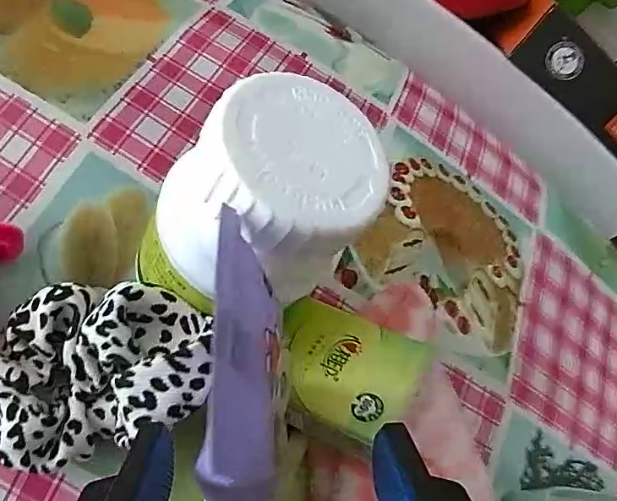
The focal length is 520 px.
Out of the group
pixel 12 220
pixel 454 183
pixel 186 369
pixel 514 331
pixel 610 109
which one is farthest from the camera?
pixel 610 109

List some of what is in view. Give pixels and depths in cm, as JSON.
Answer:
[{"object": "leopard scrunchie", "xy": [77, 374], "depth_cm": 15.1}, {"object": "purple packet", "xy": [237, 400], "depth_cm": 9.0}, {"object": "white bottle", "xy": [280, 163], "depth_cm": 12.3}]

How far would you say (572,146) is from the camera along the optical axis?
1.227 ft

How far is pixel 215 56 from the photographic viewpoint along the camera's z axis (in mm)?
264

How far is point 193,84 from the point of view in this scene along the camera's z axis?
25.0 centimetres

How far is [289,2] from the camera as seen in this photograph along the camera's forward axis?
1.015 feet

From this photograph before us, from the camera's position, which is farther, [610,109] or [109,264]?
[610,109]

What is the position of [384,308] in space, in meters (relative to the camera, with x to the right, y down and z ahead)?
(0.033, 0.025, 0.221)

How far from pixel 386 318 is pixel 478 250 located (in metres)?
0.104

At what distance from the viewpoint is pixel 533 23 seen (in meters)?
0.328

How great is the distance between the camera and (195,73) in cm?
25.3

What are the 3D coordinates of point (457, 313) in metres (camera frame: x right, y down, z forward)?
(0.079, 0.032, 0.264)

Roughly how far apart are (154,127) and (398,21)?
8.63 inches

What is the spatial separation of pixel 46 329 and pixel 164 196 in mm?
57

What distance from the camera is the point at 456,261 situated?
0.280 meters

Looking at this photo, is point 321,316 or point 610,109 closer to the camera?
point 321,316

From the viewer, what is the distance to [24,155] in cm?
19.5

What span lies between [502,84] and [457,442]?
274mm
